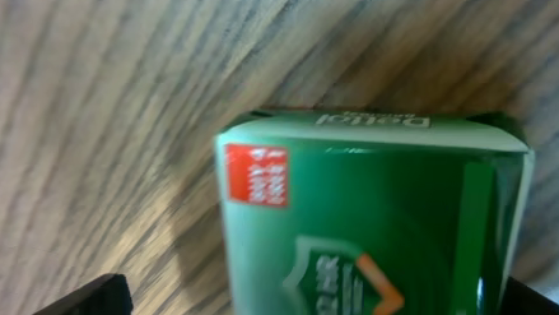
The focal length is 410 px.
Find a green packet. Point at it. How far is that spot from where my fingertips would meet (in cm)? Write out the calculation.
Where the fingertips would meet: pixel (298, 299), depth ≈ 9.5 cm
Green packet: pixel (372, 205), depth ≈ 6.8 cm
Forward = object depth − fingertip depth = 6.8 − 9.5 = -2.7 cm
Right of the fingertips ≈ 1.2 cm
Down from the fingertips ≈ -2.5 cm
Distance = √(forward² + right² + down²) = √((-2.7)² + 1.2² + (-2.5)²) = 3.9 cm
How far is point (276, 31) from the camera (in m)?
0.095
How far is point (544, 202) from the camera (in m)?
0.092
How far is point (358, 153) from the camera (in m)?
0.066
